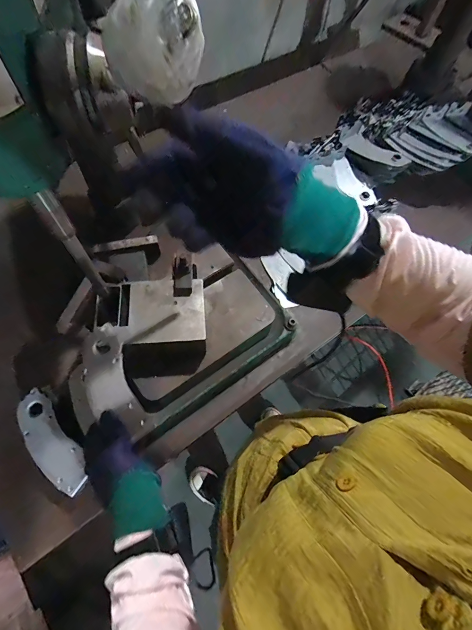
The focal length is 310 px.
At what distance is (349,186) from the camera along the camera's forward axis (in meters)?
0.80

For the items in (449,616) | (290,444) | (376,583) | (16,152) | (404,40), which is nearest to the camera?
(449,616)

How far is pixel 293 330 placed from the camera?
66.4cm

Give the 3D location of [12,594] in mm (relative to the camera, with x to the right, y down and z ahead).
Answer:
(-612, 767, 851)

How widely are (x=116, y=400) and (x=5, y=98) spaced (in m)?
0.36

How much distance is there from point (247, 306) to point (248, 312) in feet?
0.04

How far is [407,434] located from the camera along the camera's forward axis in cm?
23.2

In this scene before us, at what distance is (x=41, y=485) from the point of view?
0.54 metres

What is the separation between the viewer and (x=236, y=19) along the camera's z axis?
114.8cm

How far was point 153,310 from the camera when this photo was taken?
0.53 metres

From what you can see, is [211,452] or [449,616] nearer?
[449,616]

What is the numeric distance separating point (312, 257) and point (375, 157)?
2.235 ft

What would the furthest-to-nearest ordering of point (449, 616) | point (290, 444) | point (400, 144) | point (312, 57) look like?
point (312, 57) > point (400, 144) > point (290, 444) > point (449, 616)

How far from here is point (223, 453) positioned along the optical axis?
1.25 metres

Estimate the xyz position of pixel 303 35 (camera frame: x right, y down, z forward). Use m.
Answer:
(0.307, -1.271, 1.414)

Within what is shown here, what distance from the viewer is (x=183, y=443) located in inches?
24.08

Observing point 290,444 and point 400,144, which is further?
point 400,144

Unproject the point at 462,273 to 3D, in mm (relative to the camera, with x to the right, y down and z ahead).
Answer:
(212, -38, 293)

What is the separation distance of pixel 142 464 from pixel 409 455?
0.34 metres

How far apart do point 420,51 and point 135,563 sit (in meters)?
1.68

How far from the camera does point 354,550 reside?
184 millimetres

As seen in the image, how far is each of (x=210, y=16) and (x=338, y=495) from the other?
1505mm

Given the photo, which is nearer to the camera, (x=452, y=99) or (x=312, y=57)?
(x=452, y=99)
